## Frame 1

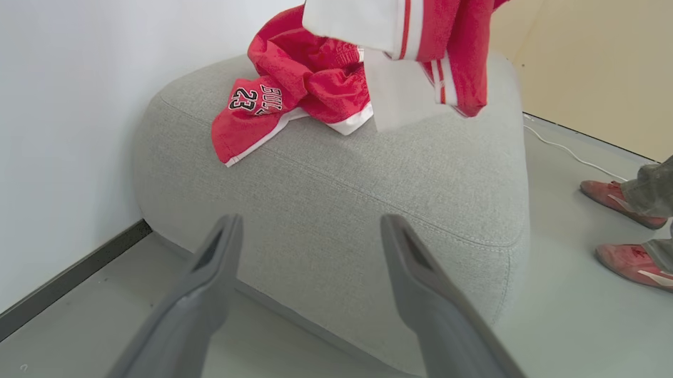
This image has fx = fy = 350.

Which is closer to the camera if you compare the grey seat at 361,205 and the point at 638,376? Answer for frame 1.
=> It looks like the grey seat at 361,205 is nearer.
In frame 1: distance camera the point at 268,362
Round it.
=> Maybe 54 centimeters.
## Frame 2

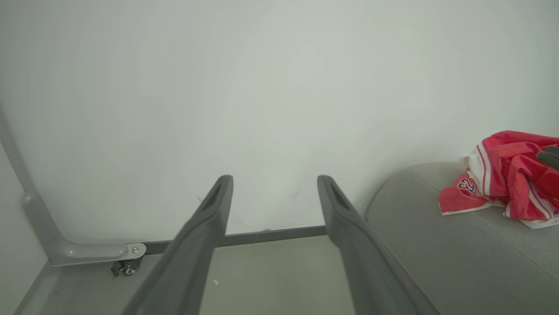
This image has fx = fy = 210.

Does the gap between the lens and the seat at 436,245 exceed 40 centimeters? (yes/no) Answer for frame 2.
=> yes
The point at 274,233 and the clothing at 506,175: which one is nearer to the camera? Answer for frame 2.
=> The clothing at 506,175 is in front.
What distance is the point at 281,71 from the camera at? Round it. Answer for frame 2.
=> Its depth is about 43 centimeters.
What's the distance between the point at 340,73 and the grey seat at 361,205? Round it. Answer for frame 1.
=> It comes to 16 centimeters.
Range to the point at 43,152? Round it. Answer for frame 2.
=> 38 centimeters from the camera.
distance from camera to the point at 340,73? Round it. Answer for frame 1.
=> Somewhere near 42 centimeters.
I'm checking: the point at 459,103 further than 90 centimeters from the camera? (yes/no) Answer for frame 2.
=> no
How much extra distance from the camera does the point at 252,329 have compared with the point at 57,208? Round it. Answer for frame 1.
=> 11 centimeters more distance.
